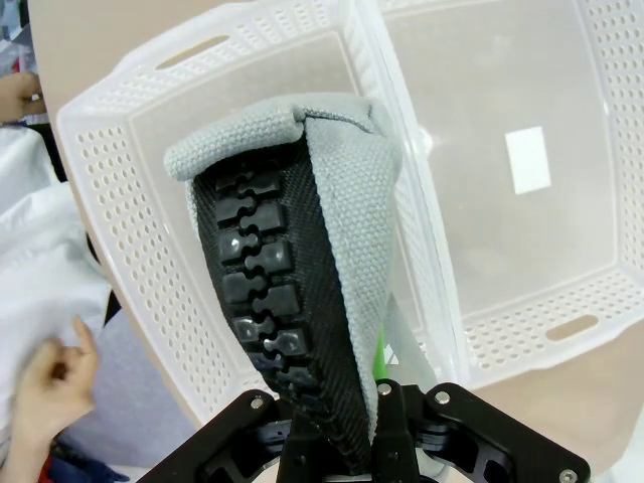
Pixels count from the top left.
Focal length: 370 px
greater camera distance (the spot at column 289, row 230, the spot at column 410, row 298) - the spot at column 410, row 298
viewer distance to the spot at column 229, row 285 - 6.3 cm
the spot at column 326, row 54 vs the spot at column 174, row 415 nearer - the spot at column 326, row 54
distance from camera to the spot at column 623, row 269 - 26.8 cm
camera-to-spot at column 88, row 88 distance - 25.2 cm
the spot at column 174, row 415 distance from the spot at column 229, row 285 - 191.5 cm
Euclidean distance the spot at column 88, row 88 to the spot at column 289, row 230 - 30.9 cm
